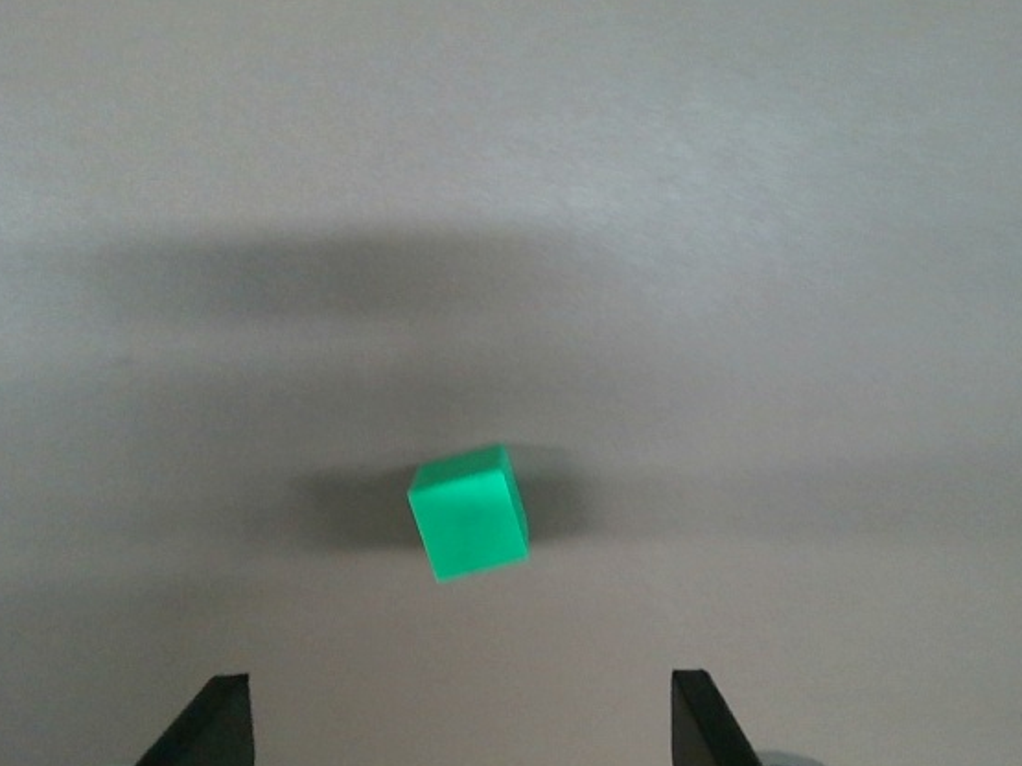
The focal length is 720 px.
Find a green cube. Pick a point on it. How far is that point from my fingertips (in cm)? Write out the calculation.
Where the fingertips would meet: at (462, 684), depth ≈ 16.4 cm
Green cube: at (468, 512), depth ≈ 25.2 cm
Ahead = object depth - fingertip depth = 25.2 - 16.4 = 8.8 cm
Right of the fingertips ≈ -0.3 cm
Down from the fingertips ≈ -2.9 cm
Total distance = sqrt(ahead^2 + right^2 + down^2) = sqrt(8.8^2 + (-0.3)^2 + (-2.9)^2) = 9.3 cm
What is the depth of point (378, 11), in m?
0.24
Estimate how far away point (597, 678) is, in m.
0.30
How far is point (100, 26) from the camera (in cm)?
24.3
